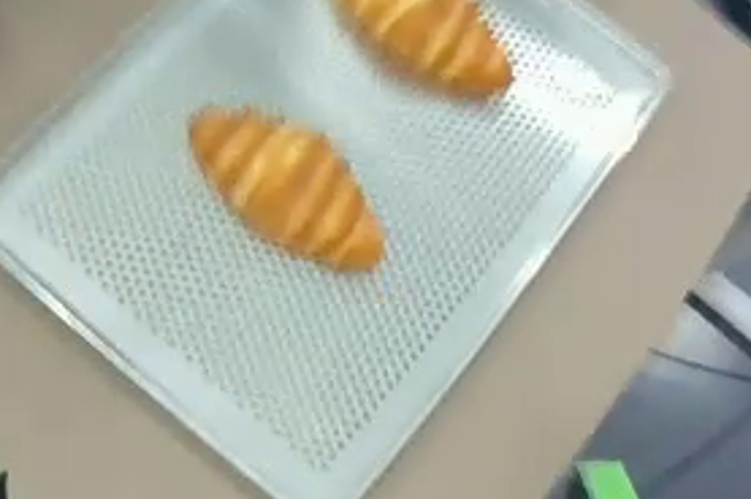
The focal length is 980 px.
[INFO] the golden croissant-shaped bread near (280,174) real-world length: 141 millimeters
[INFO] the golden croissant-shaped bread near (280,174) - width: 70 millimeters
[INFO] depth reading for the golden croissant-shaped bread near (280,174): 591 millimeters
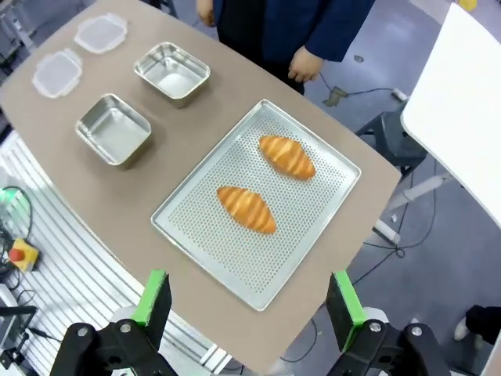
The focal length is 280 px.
[INFO] the perforated tray - width: 309 millimeters
[INFO] depth reading for the golden croissant-shaped bread near (246,205): 570 millimeters
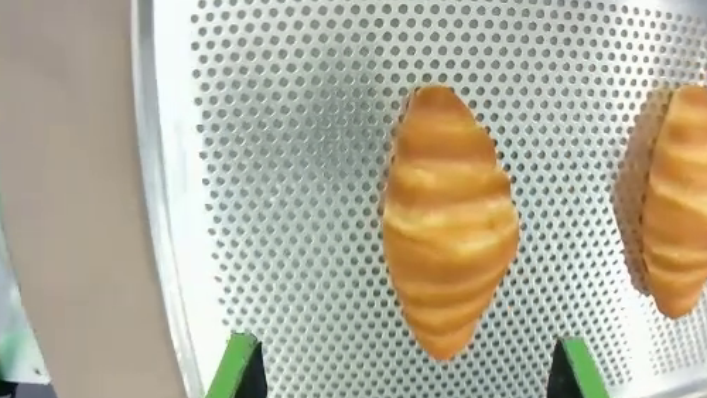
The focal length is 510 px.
[INFO] depth reading for the golden croissant-shaped bread near (451,220): 233 millimeters
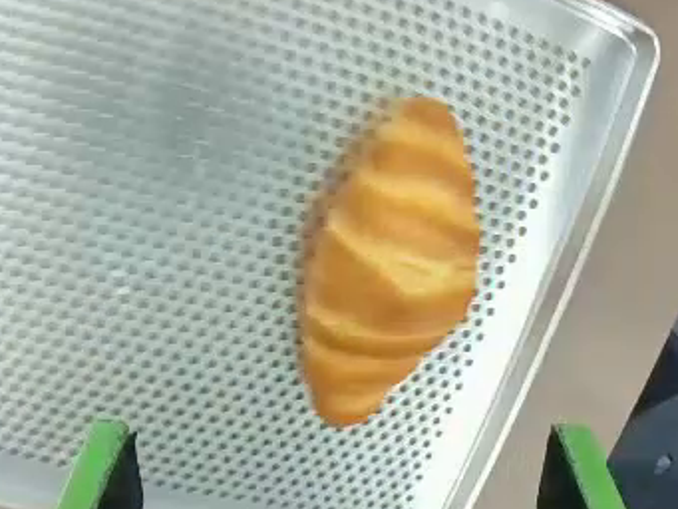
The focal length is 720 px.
[INFO] depth reading for the perforated tray: 269 millimeters
